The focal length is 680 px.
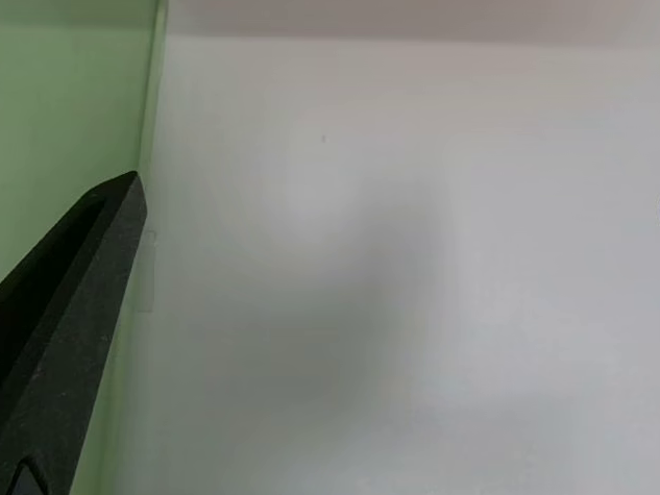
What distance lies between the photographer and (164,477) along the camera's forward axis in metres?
0.233

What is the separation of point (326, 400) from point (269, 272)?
51 mm

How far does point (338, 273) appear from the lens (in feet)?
0.836

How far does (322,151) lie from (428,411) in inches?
4.21

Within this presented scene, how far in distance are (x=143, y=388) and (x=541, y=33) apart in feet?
0.713

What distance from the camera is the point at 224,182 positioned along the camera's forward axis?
0.264 m

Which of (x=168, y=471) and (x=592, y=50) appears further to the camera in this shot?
(x=592, y=50)

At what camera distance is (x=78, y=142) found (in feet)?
0.869

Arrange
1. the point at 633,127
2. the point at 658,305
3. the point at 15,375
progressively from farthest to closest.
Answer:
the point at 633,127
the point at 658,305
the point at 15,375

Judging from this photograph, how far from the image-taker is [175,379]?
24.2cm

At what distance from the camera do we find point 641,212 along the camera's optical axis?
266 millimetres

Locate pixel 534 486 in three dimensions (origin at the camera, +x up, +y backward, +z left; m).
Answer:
(-0.083, -0.236, -0.071)

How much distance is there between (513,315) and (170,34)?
0.180 meters

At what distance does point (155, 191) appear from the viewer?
26.2 centimetres

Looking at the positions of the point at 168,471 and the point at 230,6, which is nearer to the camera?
the point at 168,471

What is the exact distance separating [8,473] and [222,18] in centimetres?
24.5

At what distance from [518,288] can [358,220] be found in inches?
2.60

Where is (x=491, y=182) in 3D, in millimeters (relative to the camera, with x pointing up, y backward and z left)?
(26, -267, -64)

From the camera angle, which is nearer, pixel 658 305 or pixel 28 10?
pixel 658 305

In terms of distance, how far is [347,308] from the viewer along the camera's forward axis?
0.251 metres

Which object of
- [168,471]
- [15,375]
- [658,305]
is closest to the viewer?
[15,375]

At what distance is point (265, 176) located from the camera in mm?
265

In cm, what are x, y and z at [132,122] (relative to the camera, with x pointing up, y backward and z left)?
(5.0, -26.8, 7.8)
